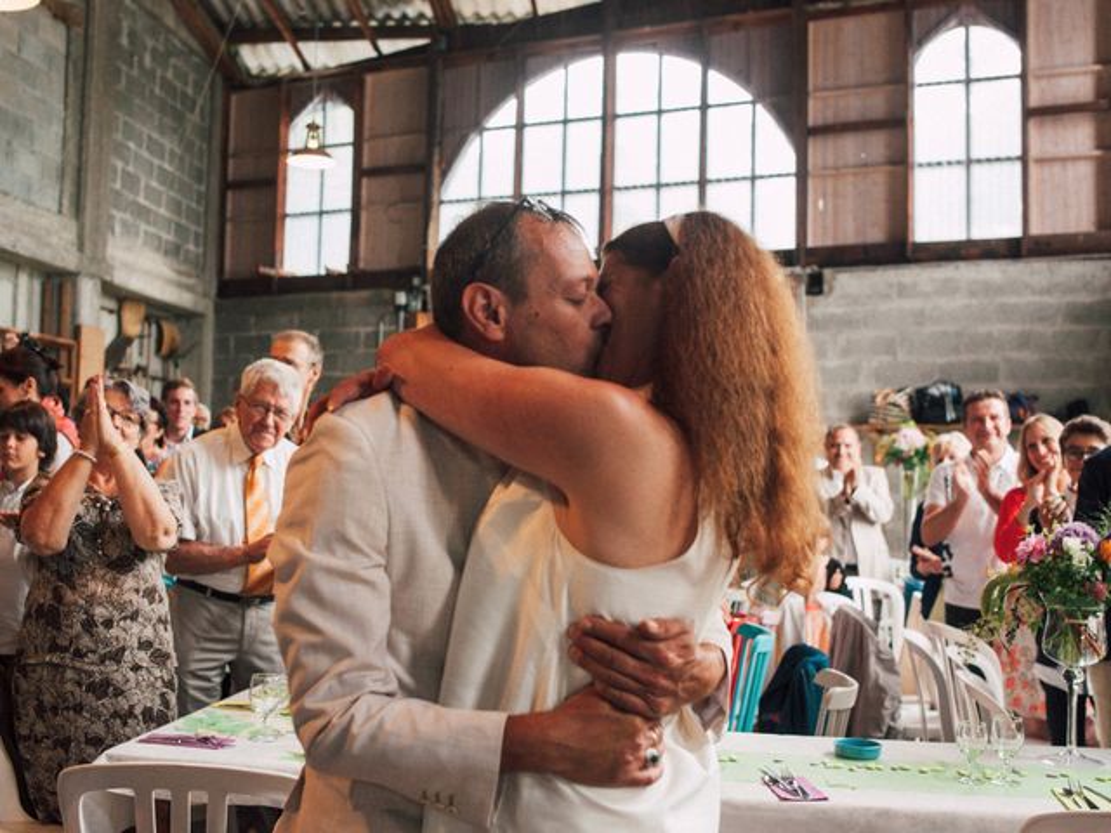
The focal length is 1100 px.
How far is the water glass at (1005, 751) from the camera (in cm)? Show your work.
Edges: (1005, 713), (1009, 781)
True size ≈ 16.3 cm
Apparent size = √((1009 - 1005)² + (781 - 713)²) = 68 px
Distance from the camera = focal length · true size / apparent size = 1100 · 16.3 / 68 = 263.7 cm
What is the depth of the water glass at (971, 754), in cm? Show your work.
Edges: (970, 720), (970, 782)
True size ≈ 14.7 cm
Apparent size = 782 - 720 = 62 px
Distance from the camera = focal length · true size / apparent size = 1100 · 14.7 / 62 = 260.8 cm
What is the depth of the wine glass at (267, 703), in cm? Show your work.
Edges: (266, 674), (272, 740)
True size ≈ 17.4 cm
Apparent size = √((272 - 266)² + (740 - 674)²) = 66 px
Distance from the camera = focal length · true size / apparent size = 1100 · 17.4 / 66 = 290.0 cm
